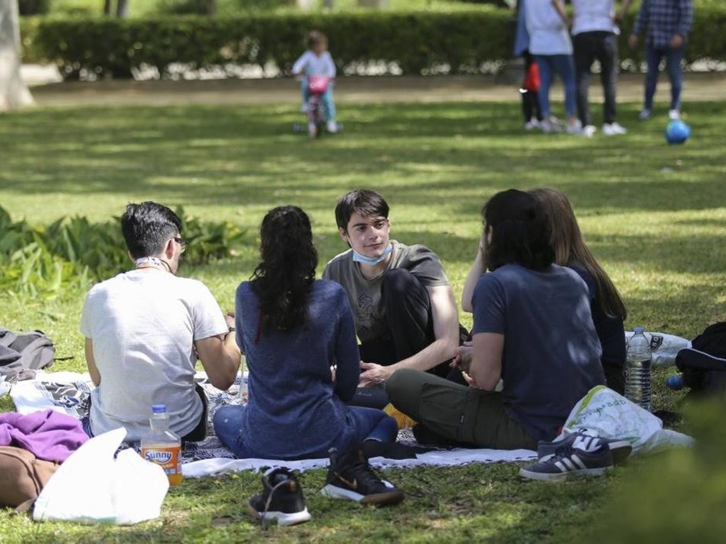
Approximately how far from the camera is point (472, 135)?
32.9 metres

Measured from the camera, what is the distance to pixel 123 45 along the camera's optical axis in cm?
4853

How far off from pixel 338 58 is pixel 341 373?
124ft

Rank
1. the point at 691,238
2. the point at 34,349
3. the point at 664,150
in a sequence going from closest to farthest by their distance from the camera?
1. the point at 34,349
2. the point at 691,238
3. the point at 664,150

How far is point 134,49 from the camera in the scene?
48723mm

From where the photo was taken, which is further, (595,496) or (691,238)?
(691,238)

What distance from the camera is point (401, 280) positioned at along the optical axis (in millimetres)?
11064

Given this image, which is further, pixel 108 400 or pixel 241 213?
pixel 241 213

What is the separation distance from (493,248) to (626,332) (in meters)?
3.90

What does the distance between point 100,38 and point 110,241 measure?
30666 mm

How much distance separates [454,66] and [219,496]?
3691cm

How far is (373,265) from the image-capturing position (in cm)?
1151

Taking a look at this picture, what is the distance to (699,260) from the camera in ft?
58.0

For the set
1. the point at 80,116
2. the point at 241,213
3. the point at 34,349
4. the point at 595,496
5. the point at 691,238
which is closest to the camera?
the point at 595,496

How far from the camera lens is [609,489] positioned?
8.71 m

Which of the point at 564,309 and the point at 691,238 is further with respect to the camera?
the point at 691,238

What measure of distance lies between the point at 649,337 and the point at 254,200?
12.3m

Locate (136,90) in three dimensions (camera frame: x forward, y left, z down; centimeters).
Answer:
(4729, 408, -328)

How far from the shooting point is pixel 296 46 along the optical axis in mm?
48118

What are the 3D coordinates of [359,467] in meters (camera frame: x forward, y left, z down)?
(8.95, 0.01, 0.67)

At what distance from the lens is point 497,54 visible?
45110 millimetres

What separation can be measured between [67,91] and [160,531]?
3947cm

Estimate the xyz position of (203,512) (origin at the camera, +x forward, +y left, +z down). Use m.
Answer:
(8.79, 0.53, 0.81)
